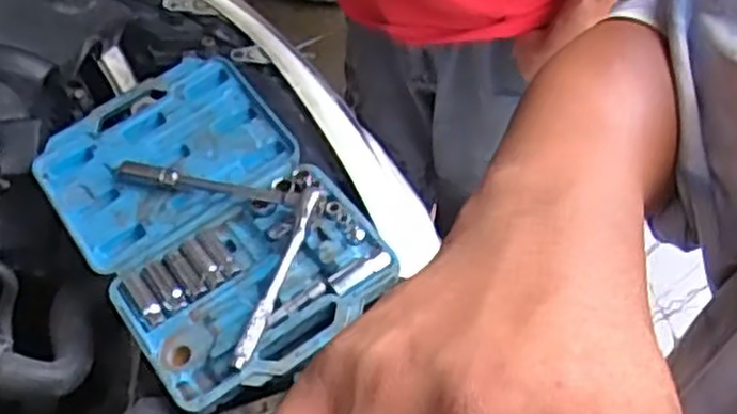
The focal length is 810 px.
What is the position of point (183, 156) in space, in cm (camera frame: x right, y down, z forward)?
(-19.7, -5.4, 88.2)

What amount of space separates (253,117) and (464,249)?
710 mm

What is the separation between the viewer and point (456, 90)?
0.999m

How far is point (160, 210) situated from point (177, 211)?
0.056 ft

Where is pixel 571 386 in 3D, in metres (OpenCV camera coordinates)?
(0.045, 0.039, 0.175)

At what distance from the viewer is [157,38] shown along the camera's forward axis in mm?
1030

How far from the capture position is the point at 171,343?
0.764 m

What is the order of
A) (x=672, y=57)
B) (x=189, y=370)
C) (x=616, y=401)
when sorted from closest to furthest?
(x=616, y=401) < (x=672, y=57) < (x=189, y=370)

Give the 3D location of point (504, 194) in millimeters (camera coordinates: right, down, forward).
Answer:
(41, -4, 244)

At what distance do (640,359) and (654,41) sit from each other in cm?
19.0

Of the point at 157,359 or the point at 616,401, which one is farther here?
the point at 157,359

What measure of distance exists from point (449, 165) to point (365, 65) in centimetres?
18.7

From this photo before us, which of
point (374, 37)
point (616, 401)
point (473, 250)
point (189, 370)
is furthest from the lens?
point (374, 37)

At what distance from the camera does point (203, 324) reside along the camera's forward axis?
77.4 centimetres

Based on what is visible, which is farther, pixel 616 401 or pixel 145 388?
pixel 145 388

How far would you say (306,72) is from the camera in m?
0.975

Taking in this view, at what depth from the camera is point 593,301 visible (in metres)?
0.205

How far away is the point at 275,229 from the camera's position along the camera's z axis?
0.821 meters

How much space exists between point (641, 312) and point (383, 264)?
57.4 cm

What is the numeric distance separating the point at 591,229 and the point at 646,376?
54 mm

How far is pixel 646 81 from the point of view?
320 mm

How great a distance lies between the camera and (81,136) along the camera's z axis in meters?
0.905

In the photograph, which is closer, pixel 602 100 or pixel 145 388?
pixel 602 100
